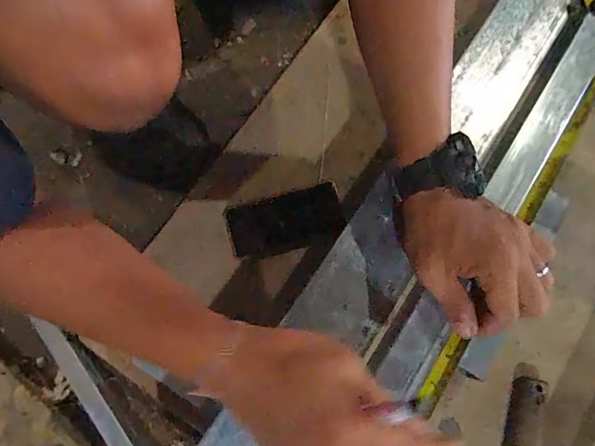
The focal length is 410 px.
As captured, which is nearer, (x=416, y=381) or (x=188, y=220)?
(x=416, y=381)

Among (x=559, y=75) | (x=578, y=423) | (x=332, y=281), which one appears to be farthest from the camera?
(x=578, y=423)

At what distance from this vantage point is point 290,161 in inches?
24.15

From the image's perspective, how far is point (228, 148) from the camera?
60.8 cm

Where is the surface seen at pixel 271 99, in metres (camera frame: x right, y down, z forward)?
(-0.041, -0.193, 0.642)

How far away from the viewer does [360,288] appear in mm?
371

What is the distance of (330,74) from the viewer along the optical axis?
2.135ft

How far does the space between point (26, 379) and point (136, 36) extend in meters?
0.50

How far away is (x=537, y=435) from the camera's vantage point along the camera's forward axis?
497mm

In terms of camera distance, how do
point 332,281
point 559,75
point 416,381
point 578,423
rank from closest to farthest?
point 416,381, point 332,281, point 559,75, point 578,423

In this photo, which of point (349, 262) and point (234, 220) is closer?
point (349, 262)

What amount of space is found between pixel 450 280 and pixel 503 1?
344mm

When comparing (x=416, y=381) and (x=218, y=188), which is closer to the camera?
(x=416, y=381)

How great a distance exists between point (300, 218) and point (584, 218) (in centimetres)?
41.2

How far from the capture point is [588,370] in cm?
55.8

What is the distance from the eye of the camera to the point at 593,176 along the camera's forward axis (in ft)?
2.09

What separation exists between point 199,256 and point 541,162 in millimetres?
418

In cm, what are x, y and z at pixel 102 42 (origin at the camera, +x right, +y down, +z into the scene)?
(-10.6, -9.8, 22.1)

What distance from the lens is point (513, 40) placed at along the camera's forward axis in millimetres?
453

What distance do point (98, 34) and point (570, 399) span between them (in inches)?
26.02

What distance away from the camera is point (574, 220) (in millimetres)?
610

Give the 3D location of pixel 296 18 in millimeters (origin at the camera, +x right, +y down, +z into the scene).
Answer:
(-2, -350, 706)

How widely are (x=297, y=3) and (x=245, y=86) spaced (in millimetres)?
170
